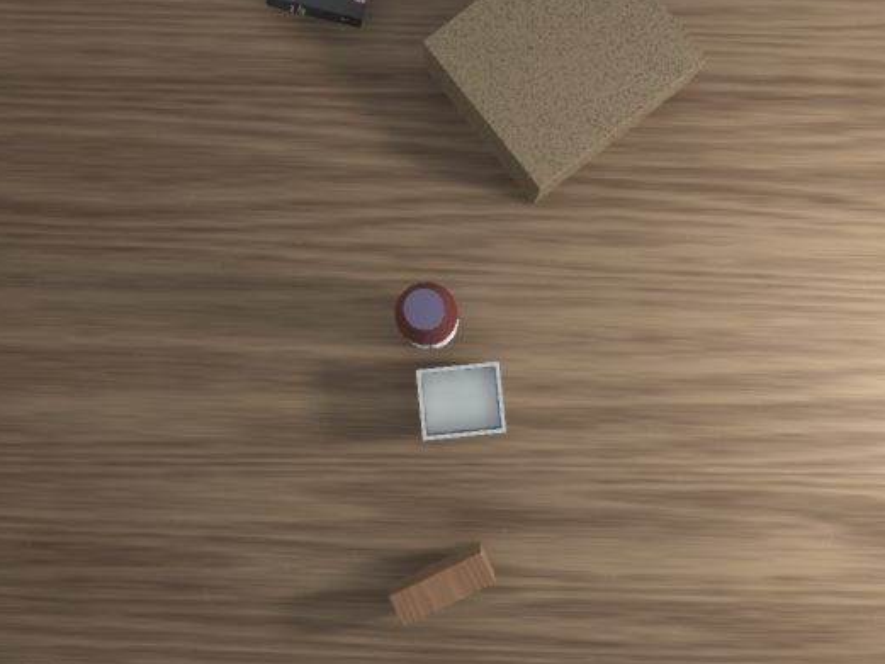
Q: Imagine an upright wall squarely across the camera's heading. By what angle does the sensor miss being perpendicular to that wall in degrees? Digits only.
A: 3
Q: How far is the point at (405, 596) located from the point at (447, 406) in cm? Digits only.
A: 16.8
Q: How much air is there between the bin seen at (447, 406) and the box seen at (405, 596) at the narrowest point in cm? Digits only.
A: 9.7
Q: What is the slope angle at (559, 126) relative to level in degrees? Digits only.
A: 0
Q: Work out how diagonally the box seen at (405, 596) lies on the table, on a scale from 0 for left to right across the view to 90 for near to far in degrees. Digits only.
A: 26
